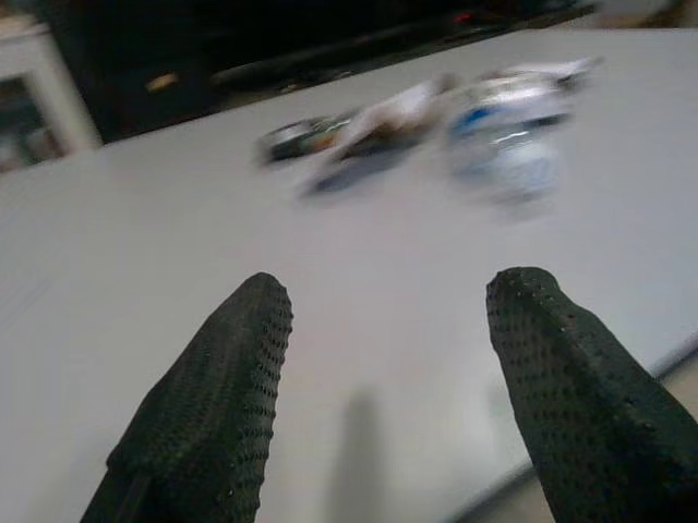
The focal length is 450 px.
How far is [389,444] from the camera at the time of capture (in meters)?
0.17

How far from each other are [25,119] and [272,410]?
1156 millimetres

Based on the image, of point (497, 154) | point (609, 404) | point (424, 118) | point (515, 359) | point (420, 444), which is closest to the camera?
point (609, 404)

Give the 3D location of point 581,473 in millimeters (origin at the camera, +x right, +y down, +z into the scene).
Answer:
(34, 32, 65)

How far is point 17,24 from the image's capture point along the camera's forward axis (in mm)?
876

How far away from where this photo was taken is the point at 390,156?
418 mm

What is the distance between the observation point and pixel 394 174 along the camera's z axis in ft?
1.24

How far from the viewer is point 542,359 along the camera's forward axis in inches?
2.97

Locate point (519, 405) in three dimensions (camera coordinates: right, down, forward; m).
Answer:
(0.033, 0.029, 0.086)

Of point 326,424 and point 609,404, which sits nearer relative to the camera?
point 609,404

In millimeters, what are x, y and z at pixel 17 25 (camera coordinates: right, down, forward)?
(-659, -461, 876)

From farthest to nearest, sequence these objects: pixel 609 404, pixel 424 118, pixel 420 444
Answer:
pixel 424 118 > pixel 420 444 > pixel 609 404

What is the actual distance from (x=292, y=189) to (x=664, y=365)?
0.969 ft

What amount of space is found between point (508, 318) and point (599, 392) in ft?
0.10

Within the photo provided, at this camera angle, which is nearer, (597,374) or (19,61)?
(597,374)

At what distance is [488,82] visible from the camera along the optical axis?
458mm

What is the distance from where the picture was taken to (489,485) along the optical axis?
147mm

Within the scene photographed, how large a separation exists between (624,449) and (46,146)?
4.001ft

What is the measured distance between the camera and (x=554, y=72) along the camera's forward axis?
50.1 cm

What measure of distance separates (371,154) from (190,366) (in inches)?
15.19

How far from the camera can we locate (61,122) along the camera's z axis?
97.0cm

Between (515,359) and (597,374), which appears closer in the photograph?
(597,374)

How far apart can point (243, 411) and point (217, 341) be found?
1.3 centimetres
